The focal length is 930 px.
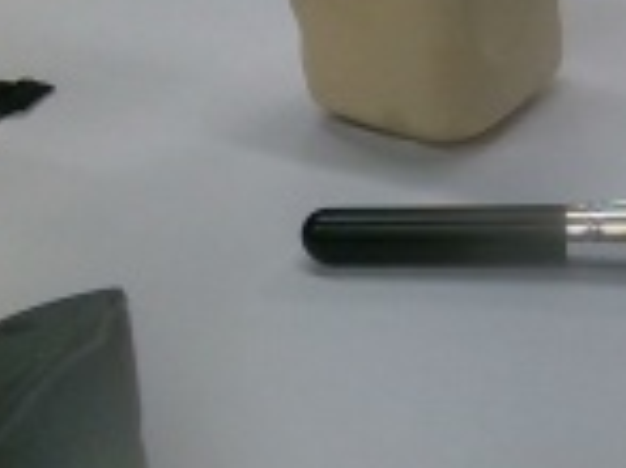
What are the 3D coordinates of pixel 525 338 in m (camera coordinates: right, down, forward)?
(0.057, 0.028, 0.239)

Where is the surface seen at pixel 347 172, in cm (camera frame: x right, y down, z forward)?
(1.3, -2.2, 32.7)

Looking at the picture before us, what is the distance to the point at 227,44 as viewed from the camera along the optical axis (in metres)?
0.440

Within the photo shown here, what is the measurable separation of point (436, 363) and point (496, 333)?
0.74 inches

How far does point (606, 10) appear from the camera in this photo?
1.353ft

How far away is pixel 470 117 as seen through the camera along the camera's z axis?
0.317 meters

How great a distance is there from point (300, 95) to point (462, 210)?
5.25 inches

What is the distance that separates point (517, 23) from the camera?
315 millimetres

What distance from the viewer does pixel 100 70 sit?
0.435 m

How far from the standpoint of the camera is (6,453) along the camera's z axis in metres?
0.073

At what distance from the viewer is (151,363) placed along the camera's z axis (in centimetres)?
25.8

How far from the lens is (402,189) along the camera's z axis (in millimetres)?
311

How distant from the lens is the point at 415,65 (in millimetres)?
310

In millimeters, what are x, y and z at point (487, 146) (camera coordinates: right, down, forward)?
(63, -31, 325)

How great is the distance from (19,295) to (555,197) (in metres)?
0.166
